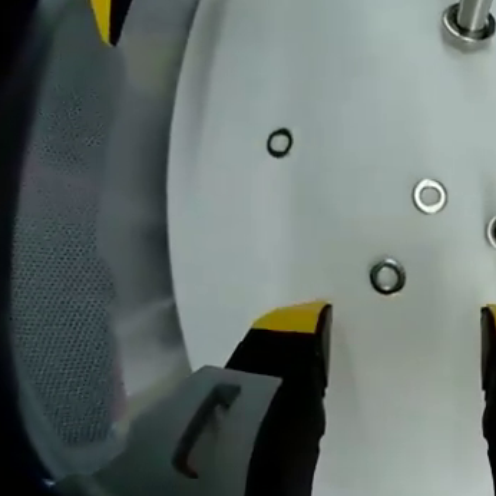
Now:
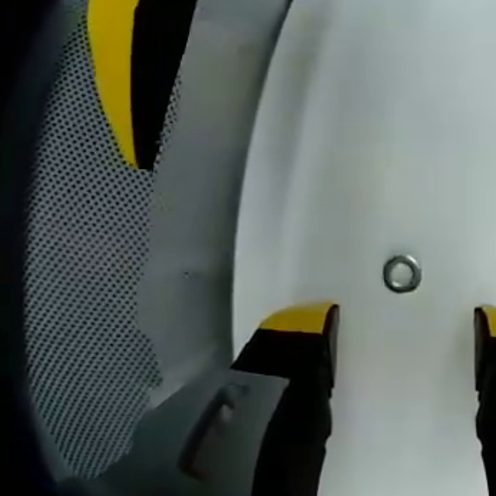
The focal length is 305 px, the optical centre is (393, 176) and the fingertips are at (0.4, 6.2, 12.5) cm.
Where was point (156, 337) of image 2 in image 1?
[113, 268]
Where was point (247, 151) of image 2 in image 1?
[172, 114]
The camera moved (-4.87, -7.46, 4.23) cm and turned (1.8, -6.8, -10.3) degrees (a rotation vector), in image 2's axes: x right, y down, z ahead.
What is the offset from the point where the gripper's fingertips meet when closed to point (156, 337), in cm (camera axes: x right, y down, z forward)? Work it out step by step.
Same point in image 1: (113, 268)
Lens distortion: too large to triangulate
Depth ~ 13.9 cm
Right of the camera ~ -16.3 cm
Down from the camera ~ 11.1 cm
From the fingertips = (right, down, depth) - fingertips = (-16.3, 11.1, 13.9) - (0.4, 6.2, 12.5) = (-16.7, 4.9, 1.4) cm
If I closed now, would that point be between the fingertips? no
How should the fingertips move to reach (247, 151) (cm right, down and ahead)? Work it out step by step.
Same point in image 1: (172, 114)
Lens distortion: too large to triangulate
Depth ~ 19.3 cm
Right of the camera ~ -10.1 cm
Down from the camera ~ -1.7 cm
From the fingertips = (right, down, depth) - fingertips = (-10.1, -1.7, 19.3) - (0.4, 6.2, 12.5) = (-10.5, -7.9, 6.8) cm
If I closed now, would that point be between the fingertips? no
